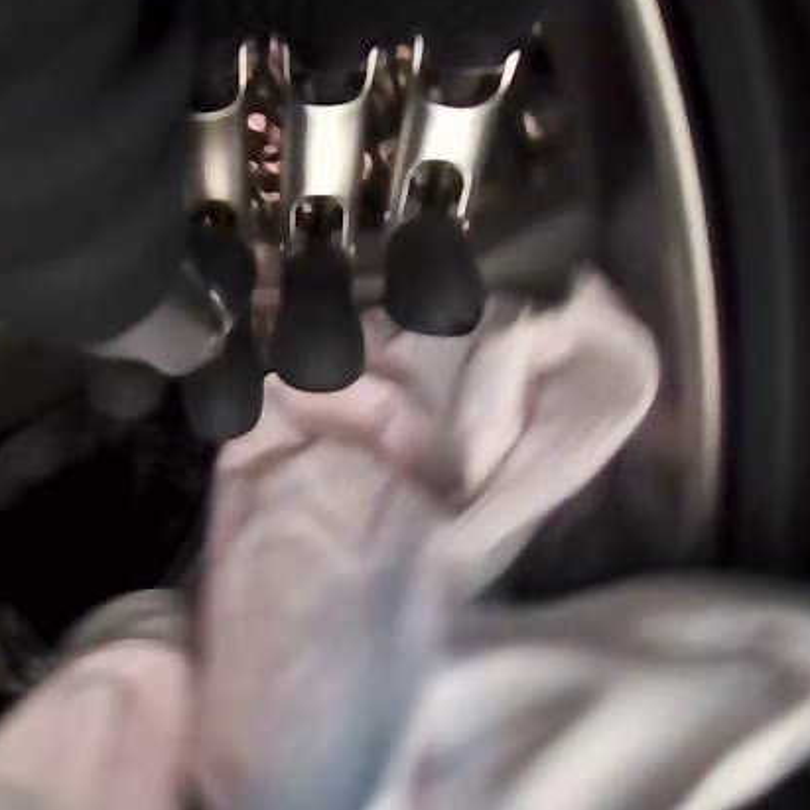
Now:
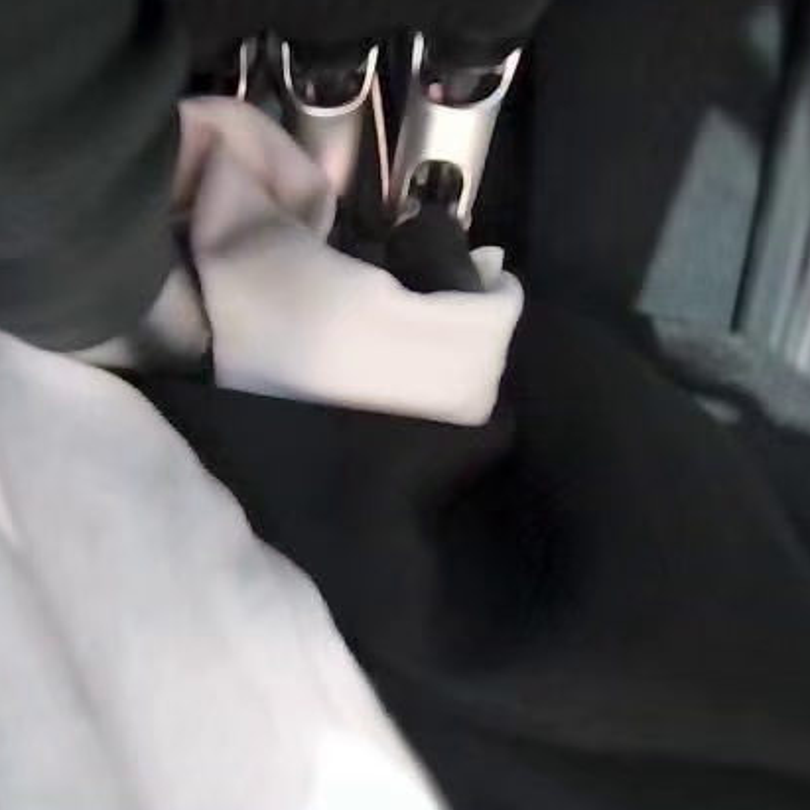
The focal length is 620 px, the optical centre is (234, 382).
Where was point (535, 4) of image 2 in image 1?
on the gripper
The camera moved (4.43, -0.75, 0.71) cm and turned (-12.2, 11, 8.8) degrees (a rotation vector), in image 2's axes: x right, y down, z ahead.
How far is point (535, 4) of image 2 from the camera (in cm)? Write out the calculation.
In image 1: it moves with the camera, so can't triangulate
Depth by eye ~ 6.6 cm
